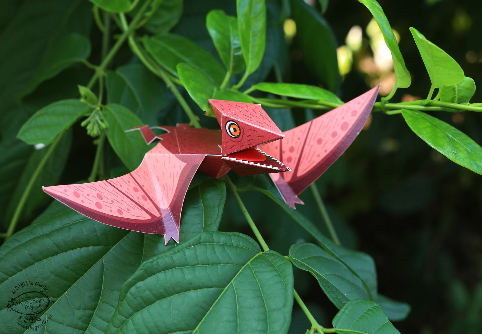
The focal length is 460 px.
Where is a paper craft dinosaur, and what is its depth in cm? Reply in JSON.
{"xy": [214, 159], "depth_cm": 30.3}
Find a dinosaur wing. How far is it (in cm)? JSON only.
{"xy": [137, 195], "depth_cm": 29.5}
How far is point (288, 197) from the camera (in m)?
0.332
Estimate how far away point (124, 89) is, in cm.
41.2
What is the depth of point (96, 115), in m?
0.356
